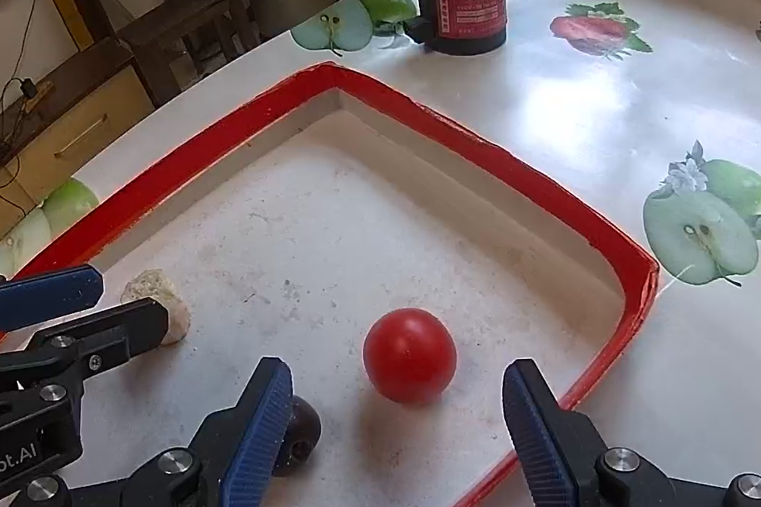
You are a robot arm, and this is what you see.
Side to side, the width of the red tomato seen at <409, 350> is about 0.03 m.
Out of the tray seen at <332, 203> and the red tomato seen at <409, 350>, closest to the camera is the red tomato.
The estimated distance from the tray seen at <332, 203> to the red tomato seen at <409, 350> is 0.10 m.
